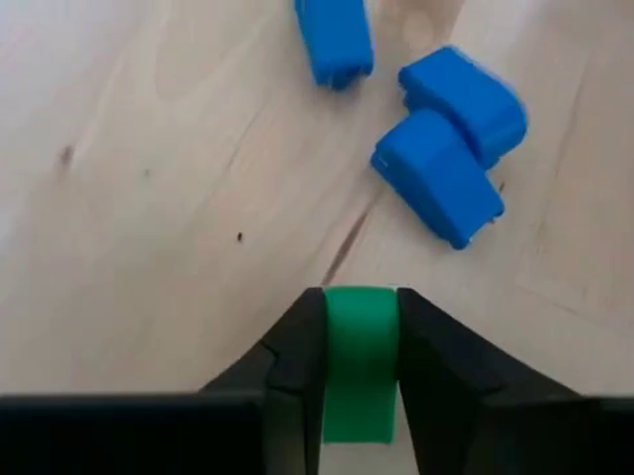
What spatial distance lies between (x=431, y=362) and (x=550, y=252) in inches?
3.16

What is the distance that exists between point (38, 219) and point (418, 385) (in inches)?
4.53

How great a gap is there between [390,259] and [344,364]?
0.04 metres

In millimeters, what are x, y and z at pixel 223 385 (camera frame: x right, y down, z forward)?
(-13, 21, 60)

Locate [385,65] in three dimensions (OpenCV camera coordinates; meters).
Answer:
(0.023, -0.057, 0.141)

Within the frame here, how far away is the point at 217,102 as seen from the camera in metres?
0.14

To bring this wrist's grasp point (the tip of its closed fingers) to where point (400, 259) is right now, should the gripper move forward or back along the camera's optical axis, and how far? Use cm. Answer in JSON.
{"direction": "forward", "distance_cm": 2.0}

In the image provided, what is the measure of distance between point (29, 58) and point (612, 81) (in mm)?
192

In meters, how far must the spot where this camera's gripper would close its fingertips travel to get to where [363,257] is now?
0.02

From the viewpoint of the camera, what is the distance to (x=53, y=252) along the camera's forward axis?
0.407 feet

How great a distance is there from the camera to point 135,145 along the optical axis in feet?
0.43

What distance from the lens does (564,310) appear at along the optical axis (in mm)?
129

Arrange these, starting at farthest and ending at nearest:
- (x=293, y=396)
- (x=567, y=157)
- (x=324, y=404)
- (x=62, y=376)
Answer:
(x=567, y=157)
(x=62, y=376)
(x=324, y=404)
(x=293, y=396)

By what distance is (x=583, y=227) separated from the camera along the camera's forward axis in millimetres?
134

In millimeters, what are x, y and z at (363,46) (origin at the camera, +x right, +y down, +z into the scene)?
(14, -56, 124)

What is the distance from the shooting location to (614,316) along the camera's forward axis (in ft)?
0.42

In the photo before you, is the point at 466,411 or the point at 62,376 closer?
the point at 466,411

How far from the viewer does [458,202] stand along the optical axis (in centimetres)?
11.5

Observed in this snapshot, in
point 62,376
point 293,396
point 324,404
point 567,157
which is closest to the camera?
point 293,396

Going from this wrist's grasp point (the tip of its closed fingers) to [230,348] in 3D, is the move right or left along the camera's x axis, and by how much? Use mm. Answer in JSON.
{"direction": "left", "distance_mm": 37}

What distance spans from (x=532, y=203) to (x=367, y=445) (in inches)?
3.52

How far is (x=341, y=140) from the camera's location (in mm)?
135

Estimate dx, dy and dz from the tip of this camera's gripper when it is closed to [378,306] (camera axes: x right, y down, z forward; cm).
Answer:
(0.1, -0.4, -1.5)

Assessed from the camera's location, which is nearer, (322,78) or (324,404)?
(324,404)

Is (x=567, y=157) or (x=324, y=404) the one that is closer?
(x=324, y=404)

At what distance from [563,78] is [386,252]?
0.288 ft

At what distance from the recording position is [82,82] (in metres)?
0.13
